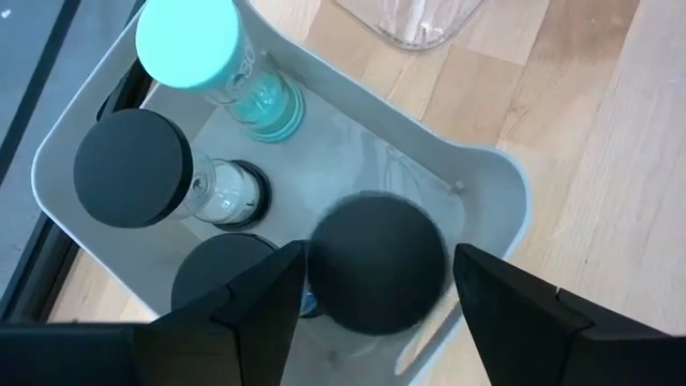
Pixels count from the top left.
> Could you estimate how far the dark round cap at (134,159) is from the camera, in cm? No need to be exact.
13 cm
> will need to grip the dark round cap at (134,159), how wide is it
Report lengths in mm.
46 mm
